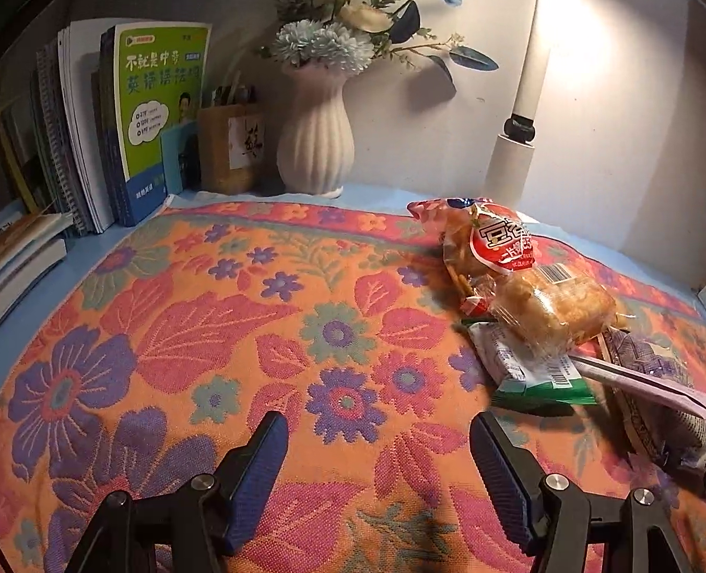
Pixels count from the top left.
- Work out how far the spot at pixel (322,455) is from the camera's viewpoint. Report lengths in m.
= 0.127
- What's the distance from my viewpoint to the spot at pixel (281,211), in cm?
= 30.9
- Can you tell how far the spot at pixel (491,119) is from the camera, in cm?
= 35.7
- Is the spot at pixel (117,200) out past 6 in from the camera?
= yep
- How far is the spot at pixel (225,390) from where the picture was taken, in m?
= 0.150
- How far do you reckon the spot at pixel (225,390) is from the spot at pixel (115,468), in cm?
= 7.4
